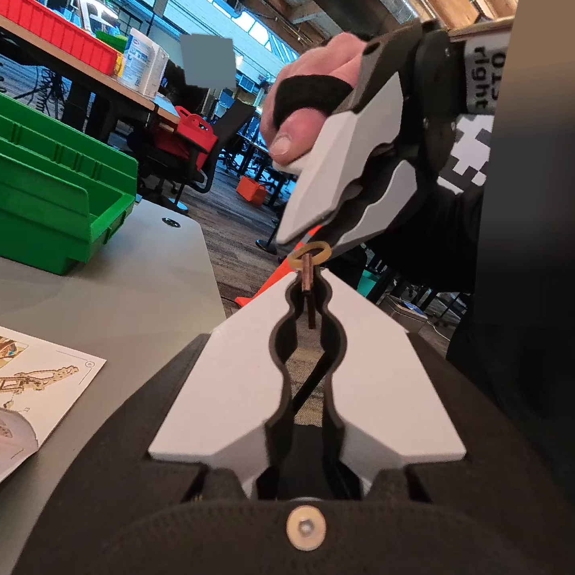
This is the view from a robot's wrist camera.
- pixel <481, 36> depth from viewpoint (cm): 17.4
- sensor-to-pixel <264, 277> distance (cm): 265.4
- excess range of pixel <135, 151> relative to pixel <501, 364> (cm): 189.9
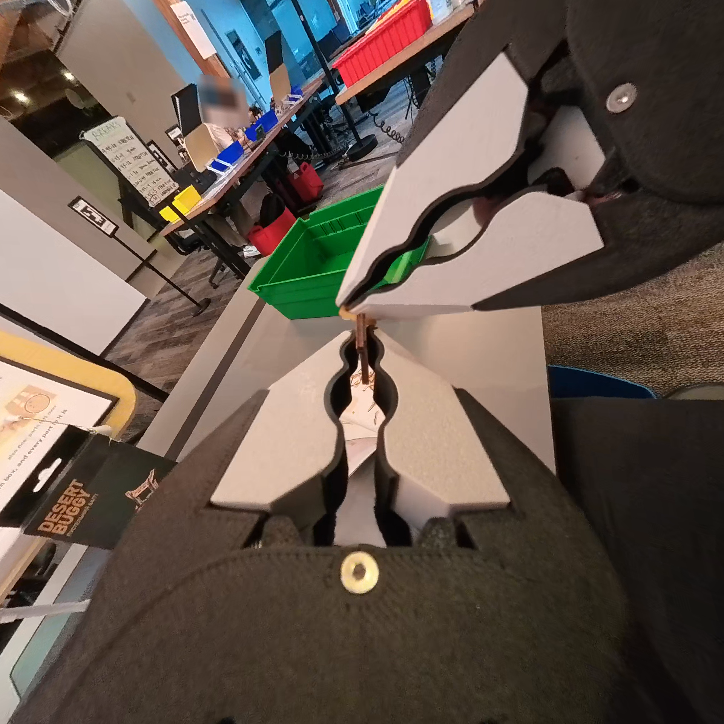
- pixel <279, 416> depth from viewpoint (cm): 8.4
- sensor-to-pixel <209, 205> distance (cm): 208.0
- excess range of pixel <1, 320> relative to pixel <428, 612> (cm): 303.9
